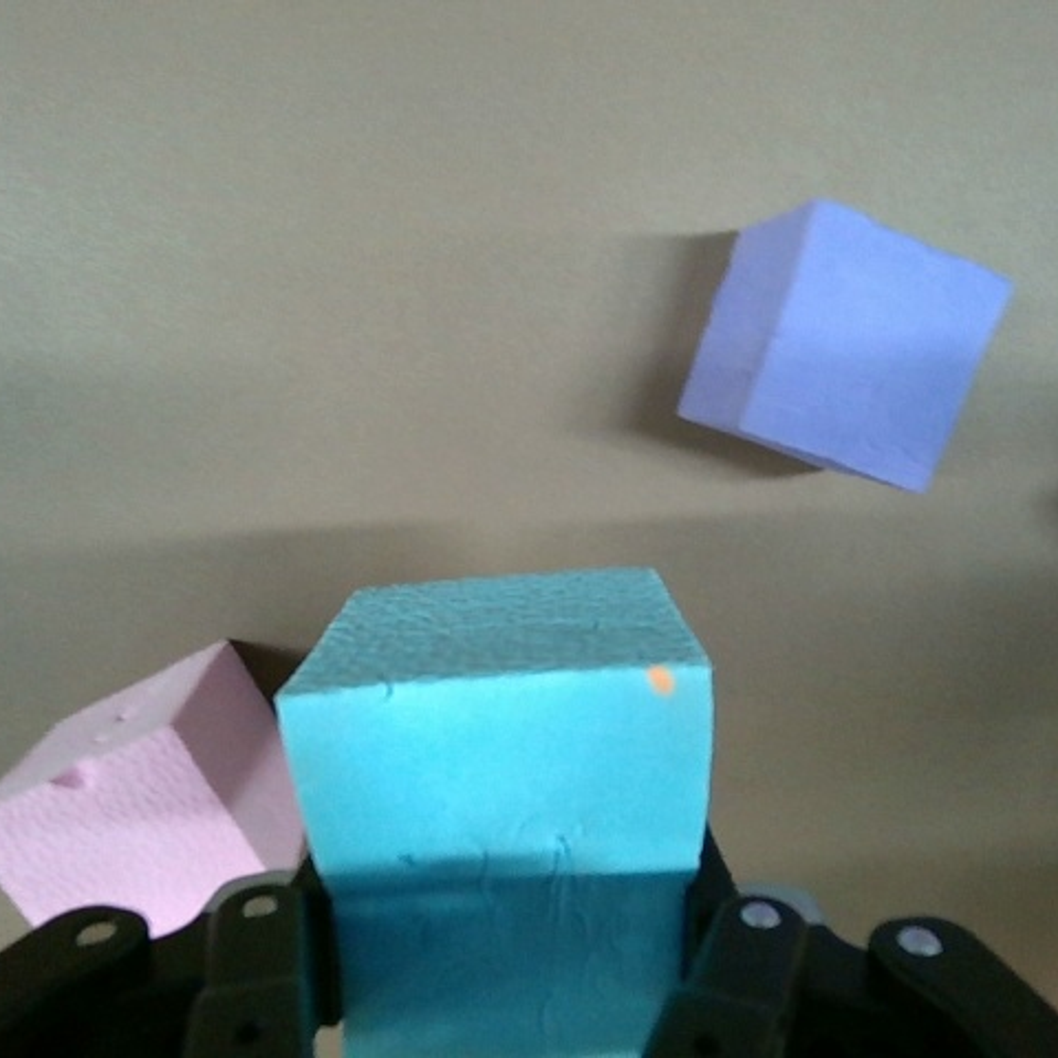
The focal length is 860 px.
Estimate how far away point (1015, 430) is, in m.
0.300
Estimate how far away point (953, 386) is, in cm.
23.0
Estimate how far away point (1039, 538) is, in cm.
31.1
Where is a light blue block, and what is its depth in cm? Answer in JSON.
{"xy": [847, 331], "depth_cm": 22.2}
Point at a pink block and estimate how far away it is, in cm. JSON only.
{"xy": [157, 799], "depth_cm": 22.1}
